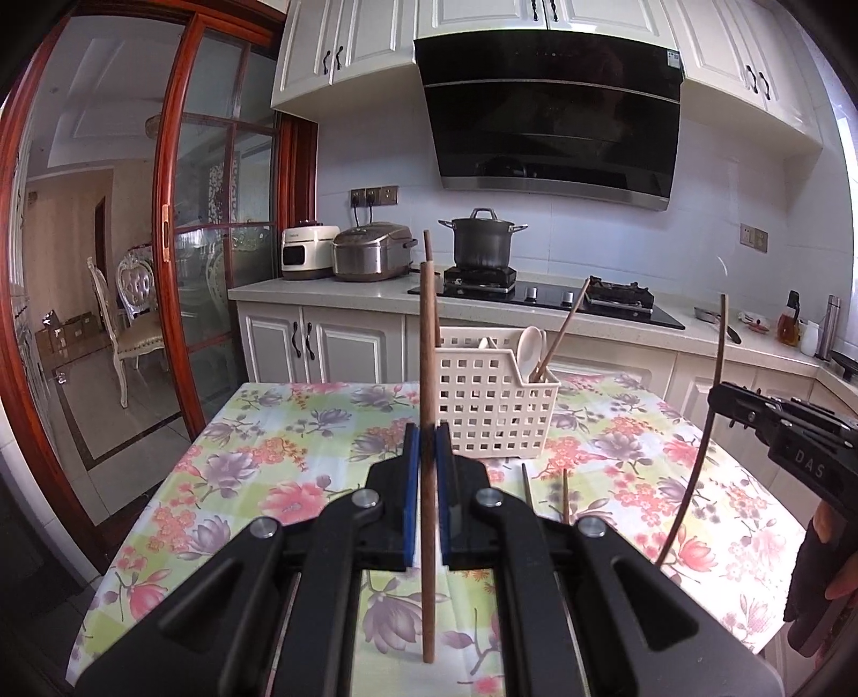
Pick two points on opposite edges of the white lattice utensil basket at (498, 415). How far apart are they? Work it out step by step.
Physical size ≈ 16.2 cm
Edges: (495, 456), (498, 327)
Apparent size = √((498 − 495)² + (456 − 327)²) = 129 px
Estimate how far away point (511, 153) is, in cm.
101.5
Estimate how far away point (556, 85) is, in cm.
75.3
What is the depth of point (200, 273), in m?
1.14
